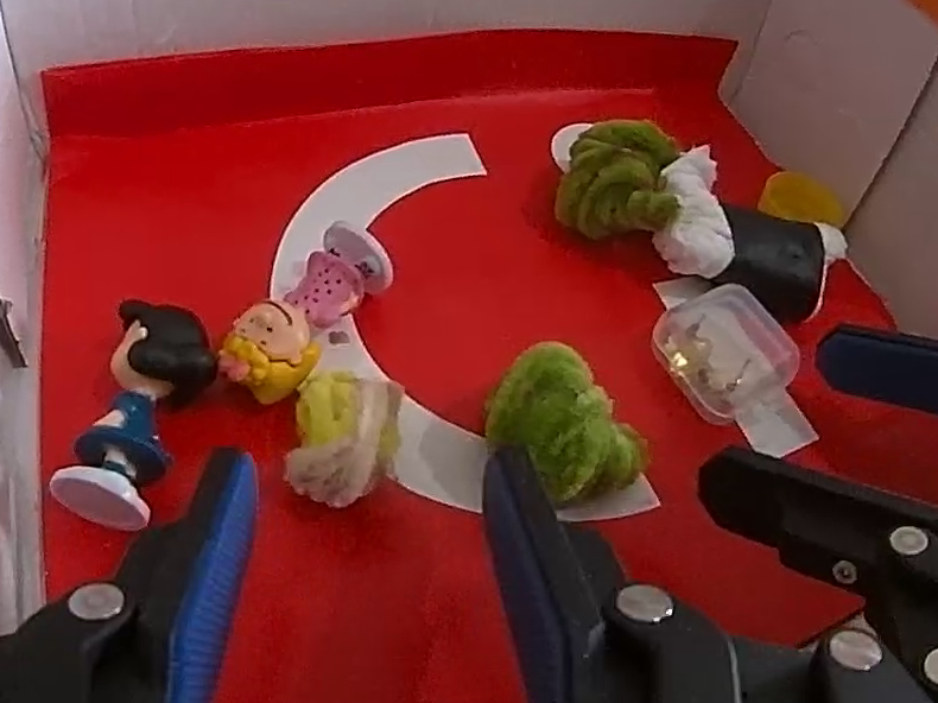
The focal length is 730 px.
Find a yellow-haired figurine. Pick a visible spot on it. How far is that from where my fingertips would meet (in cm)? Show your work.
Where the fingertips would meet: pixel (368, 471), depth: about 13.1 cm
Yellow-haired figurine: pixel (271, 349), depth: about 15.8 cm
Ahead = object depth - fingertip depth = 15.8 - 13.1 = 2.7 cm
Right of the fingertips: about -2.1 cm
Down from the fingertips: about -2.0 cm
Straight-line distance = sqrt(ahead^2 + right^2 + down^2) = sqrt(2.7^2 + (-2.1)^2 + (-2.0)^2) = 4.0 cm
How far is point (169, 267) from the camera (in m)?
0.19
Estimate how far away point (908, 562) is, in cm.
8.0
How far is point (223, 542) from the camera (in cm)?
10.0
